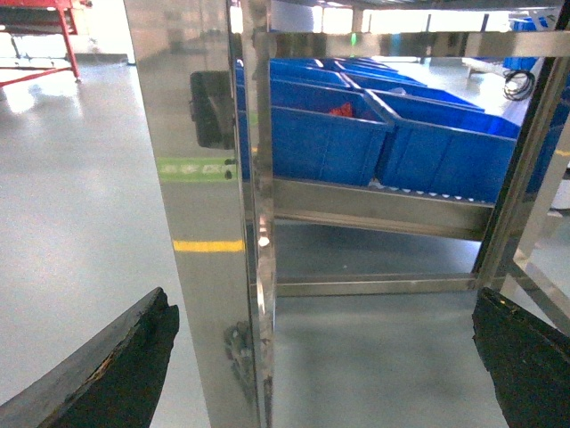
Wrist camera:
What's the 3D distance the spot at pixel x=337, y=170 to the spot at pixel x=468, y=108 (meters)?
0.604m.

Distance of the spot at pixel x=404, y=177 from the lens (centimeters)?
89.6cm.

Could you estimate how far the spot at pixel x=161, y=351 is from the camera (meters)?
0.091m.

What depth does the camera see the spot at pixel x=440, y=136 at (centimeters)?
83.6cm.

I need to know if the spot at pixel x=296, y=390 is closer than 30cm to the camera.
No.

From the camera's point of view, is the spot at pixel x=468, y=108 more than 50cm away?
Yes.

